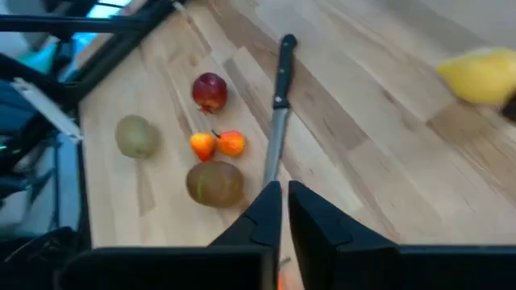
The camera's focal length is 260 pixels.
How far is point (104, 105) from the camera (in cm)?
52.0
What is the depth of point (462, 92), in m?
0.218
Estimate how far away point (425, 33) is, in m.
0.267
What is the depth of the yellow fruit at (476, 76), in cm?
21.0
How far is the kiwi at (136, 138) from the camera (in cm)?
38.7
